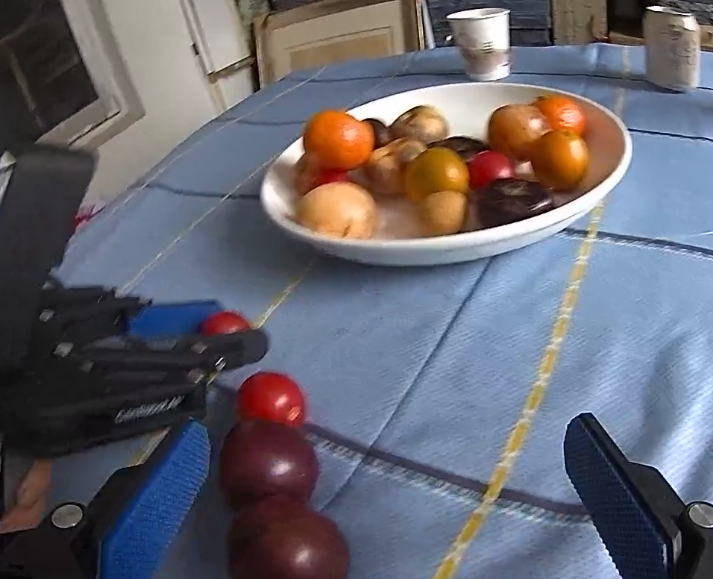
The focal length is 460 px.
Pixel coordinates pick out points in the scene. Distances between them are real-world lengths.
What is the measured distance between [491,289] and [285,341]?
4.39 inches

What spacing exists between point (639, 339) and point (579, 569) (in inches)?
4.29

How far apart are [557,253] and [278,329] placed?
0.160 metres

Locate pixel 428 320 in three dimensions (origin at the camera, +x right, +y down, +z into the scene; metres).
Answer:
(0.036, 0.015, 0.225)

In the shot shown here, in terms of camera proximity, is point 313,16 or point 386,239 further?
point 313,16

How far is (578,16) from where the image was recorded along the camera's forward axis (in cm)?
104.7

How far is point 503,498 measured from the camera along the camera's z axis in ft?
0.483

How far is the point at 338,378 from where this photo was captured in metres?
0.214

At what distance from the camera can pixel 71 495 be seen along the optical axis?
7.58 inches

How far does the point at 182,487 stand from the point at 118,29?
1523 mm

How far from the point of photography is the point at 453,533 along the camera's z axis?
0.466ft

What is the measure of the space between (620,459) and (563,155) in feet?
0.689

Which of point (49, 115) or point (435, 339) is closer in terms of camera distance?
point (435, 339)

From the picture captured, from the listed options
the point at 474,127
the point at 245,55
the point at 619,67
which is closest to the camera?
the point at 474,127

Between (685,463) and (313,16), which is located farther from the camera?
(313,16)

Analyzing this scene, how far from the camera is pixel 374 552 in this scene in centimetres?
14.4

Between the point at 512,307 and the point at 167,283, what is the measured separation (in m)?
0.244

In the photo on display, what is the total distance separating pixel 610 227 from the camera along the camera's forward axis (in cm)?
24.0

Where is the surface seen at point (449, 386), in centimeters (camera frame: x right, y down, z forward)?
(4.0, 4.2, 19.3)

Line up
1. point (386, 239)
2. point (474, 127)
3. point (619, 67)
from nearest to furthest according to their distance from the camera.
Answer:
point (386, 239) < point (474, 127) < point (619, 67)

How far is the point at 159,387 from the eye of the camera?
157 mm

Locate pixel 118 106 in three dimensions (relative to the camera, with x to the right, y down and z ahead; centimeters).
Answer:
(-79.5, -60.1, 129.1)

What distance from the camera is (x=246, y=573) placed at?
0.382 ft
